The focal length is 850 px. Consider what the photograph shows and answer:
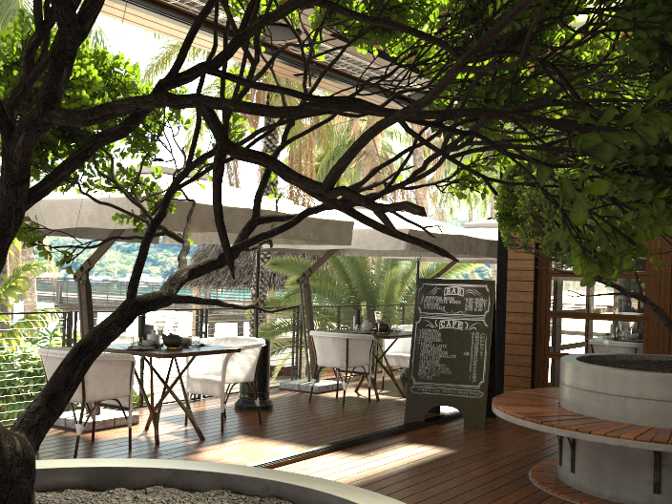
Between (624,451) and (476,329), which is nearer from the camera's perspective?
(624,451)

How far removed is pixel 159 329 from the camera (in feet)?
22.2

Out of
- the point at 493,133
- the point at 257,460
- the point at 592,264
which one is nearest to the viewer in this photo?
the point at 592,264

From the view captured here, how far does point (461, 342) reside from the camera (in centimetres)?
811

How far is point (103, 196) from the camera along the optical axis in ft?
19.0

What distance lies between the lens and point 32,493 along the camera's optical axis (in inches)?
59.0

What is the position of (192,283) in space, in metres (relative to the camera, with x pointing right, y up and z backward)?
(-4.55, -0.99, -26.72)

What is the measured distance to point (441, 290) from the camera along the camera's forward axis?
27.3 ft

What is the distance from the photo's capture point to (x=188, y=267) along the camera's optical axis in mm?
1970

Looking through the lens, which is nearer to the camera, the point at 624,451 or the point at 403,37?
the point at 403,37

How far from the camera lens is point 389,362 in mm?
10336

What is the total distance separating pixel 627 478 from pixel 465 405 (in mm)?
2725

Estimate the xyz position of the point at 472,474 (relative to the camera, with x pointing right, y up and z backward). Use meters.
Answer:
(0.98, -1.59, -6.00)

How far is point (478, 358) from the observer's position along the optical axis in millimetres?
8012

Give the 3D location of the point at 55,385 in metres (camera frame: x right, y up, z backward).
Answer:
(-0.55, -0.26, -1.64)

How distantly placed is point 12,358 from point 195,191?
823 centimetres

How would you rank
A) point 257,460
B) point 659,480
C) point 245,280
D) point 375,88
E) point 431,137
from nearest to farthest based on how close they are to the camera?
point 431,137, point 659,480, point 257,460, point 375,88, point 245,280

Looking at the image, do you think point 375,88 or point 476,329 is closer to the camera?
point 375,88

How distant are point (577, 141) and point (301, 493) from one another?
166cm

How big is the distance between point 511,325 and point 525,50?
9.05 metres

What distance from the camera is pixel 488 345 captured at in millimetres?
8018

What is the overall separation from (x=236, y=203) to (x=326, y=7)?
510 centimetres

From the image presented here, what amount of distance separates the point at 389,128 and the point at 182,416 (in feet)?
140
